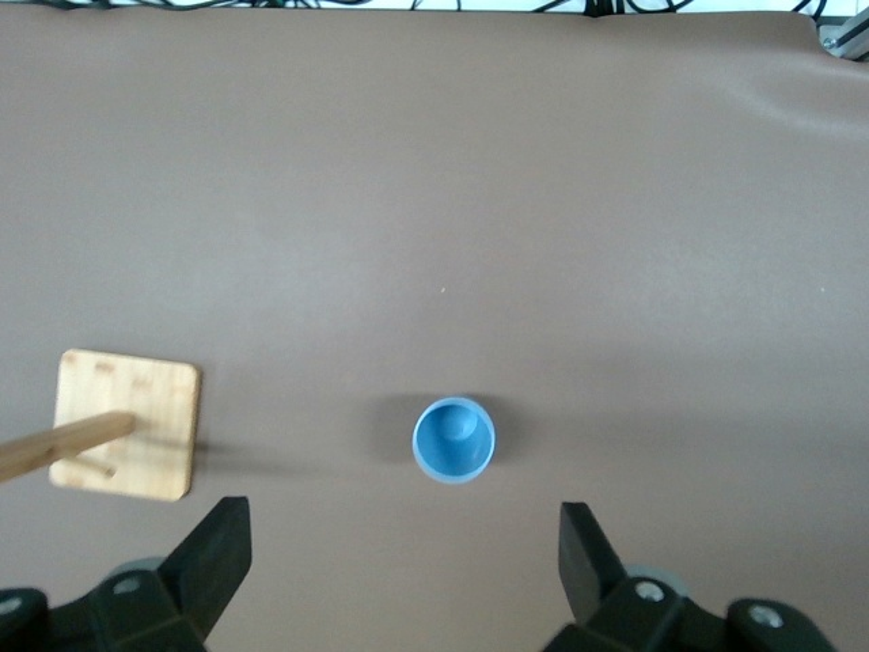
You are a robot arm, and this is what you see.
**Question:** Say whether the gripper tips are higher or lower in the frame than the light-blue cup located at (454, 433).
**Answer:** Lower.

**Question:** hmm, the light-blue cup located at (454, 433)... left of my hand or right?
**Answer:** Right.

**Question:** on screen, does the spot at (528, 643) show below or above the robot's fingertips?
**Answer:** Below.

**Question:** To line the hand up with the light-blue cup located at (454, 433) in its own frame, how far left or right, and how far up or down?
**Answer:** Right 27 mm, then down 93 mm.

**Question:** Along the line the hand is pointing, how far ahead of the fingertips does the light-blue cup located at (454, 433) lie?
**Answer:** 433 mm.

